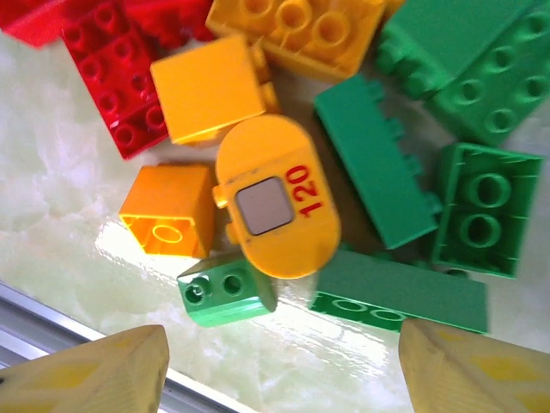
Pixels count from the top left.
Relative to the camera, the small green brick at (224,292) sits at a depth of 13.0 cm.
The camera sees the spot at (357,198) at a depth of 13.8 cm.
The flat green brick at (400,292) sits 12.3 cm from the camera.
The camera sees the spot at (513,59) at a depth of 12.3 cm.
From the lens, the spot at (393,193) is about 12.2 cm away.
Along the camera's viewing axis, the spot at (528,284) is 14.9 cm out.
